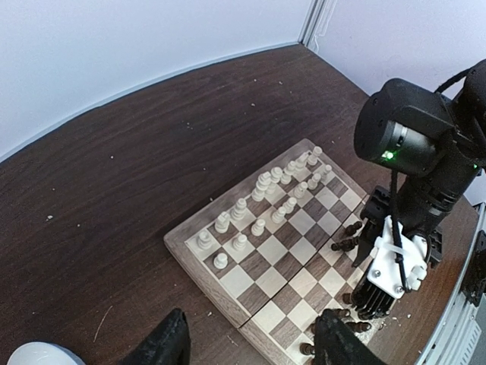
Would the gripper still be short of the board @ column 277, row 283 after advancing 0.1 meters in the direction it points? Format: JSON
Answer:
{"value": true}
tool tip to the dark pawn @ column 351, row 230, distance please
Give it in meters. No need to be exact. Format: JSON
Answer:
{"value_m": 0.29}
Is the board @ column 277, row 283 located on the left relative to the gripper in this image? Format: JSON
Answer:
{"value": false}
